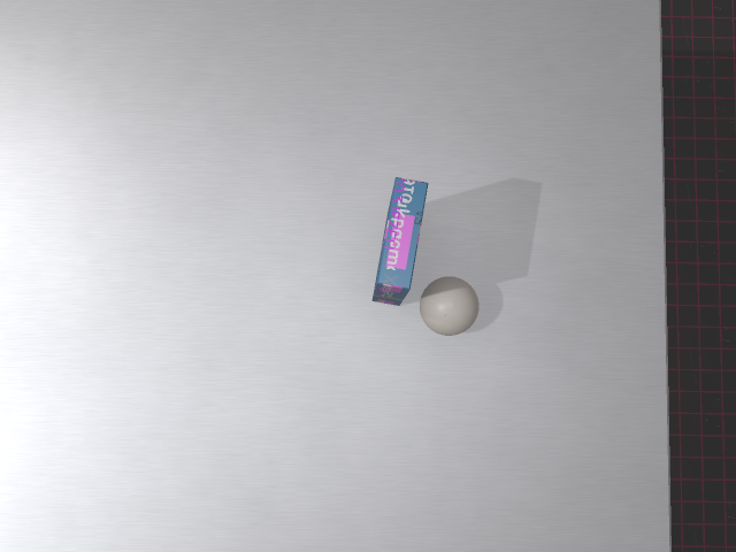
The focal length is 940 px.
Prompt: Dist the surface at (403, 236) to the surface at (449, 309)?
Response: 94 millimeters

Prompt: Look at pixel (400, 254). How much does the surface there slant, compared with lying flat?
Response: 0°

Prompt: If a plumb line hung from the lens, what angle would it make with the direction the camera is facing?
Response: 6°

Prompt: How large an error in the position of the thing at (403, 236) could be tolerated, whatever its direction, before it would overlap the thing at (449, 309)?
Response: 12 millimeters

